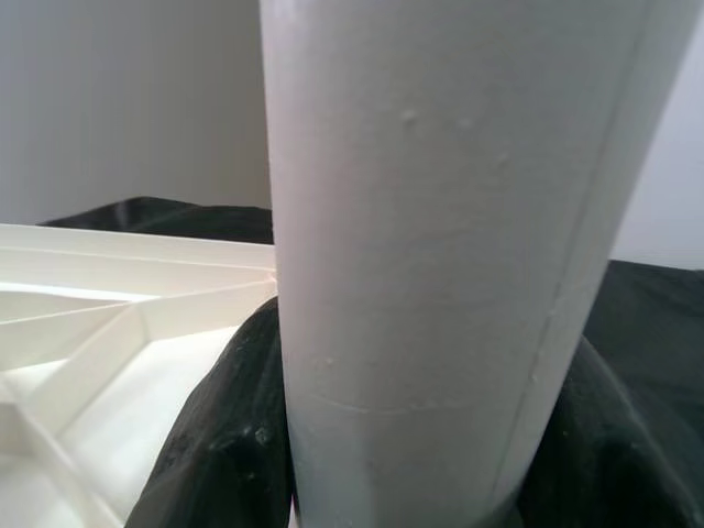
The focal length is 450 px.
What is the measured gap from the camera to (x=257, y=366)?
0.06m

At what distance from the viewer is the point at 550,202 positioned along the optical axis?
50 millimetres

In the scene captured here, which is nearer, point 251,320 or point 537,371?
point 537,371

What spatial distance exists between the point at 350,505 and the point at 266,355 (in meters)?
0.02

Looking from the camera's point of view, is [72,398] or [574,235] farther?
[72,398]

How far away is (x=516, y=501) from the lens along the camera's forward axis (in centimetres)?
6.4

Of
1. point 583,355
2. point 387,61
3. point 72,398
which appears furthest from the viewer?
point 72,398

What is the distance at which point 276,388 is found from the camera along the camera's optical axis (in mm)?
62

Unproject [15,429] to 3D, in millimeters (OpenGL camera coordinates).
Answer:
(-169, -85, -223)

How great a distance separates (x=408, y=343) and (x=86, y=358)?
11.04 inches

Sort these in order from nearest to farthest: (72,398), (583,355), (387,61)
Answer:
(387,61) < (583,355) < (72,398)

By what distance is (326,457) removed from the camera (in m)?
0.06

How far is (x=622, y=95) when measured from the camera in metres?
0.05

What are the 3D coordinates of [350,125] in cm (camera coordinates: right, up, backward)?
(0.0, 1.5, -4.9)

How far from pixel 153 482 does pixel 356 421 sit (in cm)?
2.8

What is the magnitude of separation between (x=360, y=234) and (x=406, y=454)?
2.9 cm

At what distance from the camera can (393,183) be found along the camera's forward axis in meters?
0.05

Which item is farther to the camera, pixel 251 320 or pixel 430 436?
pixel 251 320

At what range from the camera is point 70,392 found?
0.25 metres

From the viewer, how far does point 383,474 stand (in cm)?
5.8

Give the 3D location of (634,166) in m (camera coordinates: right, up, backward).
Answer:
(0.035, 0.011, -0.054)
